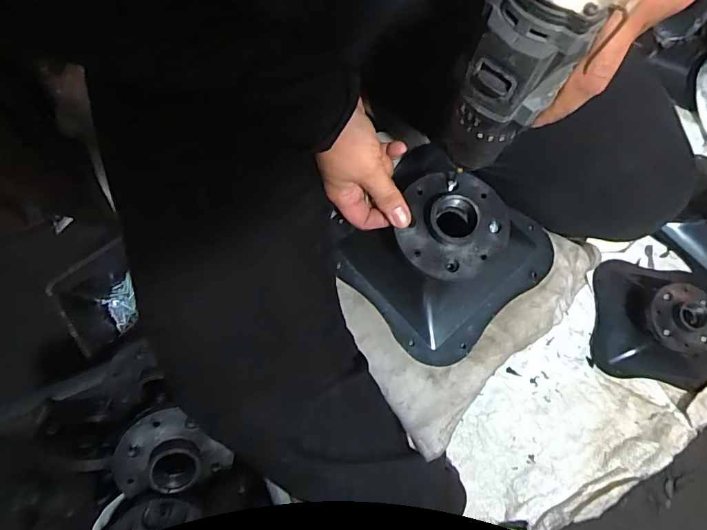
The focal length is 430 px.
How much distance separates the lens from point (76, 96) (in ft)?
2.00

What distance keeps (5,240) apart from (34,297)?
11.8 cm

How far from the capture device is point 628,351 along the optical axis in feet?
2.10

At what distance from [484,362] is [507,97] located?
26.5 cm

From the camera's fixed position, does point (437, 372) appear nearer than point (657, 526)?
Yes

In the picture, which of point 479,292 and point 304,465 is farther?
point 479,292

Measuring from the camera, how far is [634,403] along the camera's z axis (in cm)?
63.7

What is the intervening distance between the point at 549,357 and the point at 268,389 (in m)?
0.51

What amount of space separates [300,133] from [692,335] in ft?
2.00

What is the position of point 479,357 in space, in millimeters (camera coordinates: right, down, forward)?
(119, 87, 409)

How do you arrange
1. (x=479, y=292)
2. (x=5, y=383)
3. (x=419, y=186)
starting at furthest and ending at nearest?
1. (x=5, y=383)
2. (x=479, y=292)
3. (x=419, y=186)

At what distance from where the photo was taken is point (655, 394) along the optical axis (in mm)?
651

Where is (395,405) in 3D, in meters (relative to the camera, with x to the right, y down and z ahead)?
(0.038, 0.129, 0.397)

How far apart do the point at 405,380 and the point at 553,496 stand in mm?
383

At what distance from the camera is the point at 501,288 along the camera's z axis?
16.51 inches

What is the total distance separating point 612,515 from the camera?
62.8cm

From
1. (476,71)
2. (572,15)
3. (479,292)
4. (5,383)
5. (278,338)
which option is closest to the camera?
(572,15)

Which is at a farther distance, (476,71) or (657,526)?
(657,526)

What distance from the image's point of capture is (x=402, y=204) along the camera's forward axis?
357mm

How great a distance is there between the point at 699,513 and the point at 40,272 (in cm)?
109.9

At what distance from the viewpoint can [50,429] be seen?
1.284ft

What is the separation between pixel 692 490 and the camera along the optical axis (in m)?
0.62

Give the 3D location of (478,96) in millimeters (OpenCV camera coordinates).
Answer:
(66, -89, 228)
